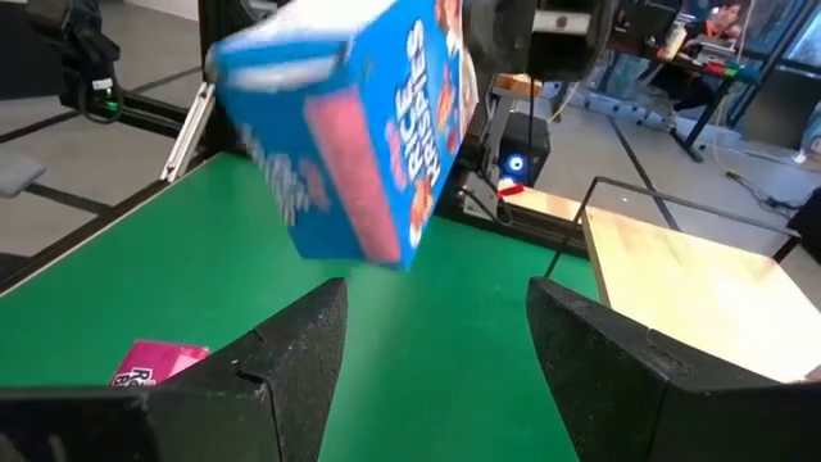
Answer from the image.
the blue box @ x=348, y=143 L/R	left
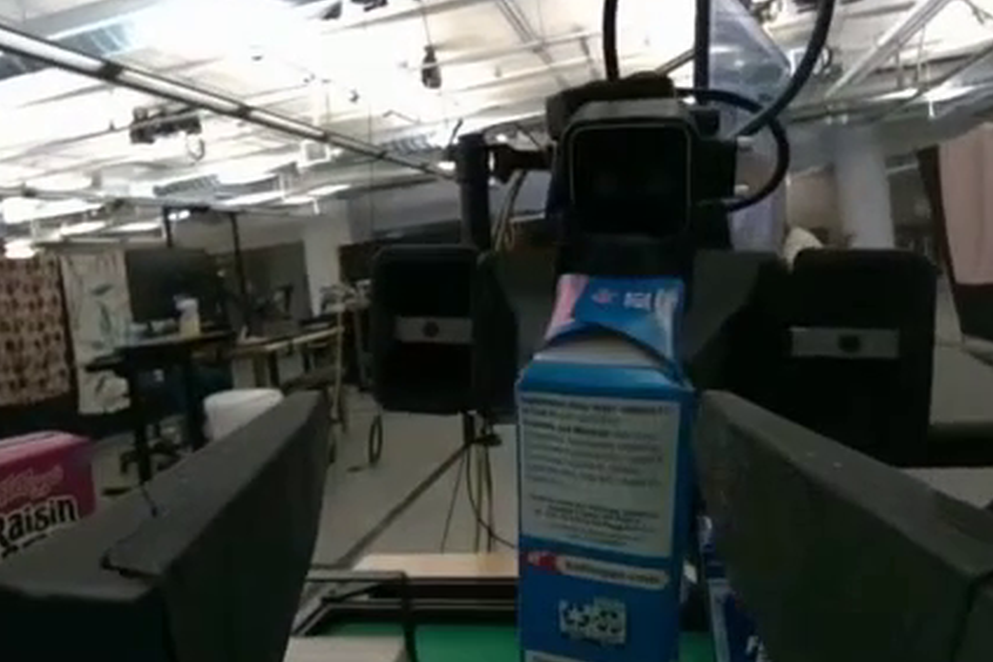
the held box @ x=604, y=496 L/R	right
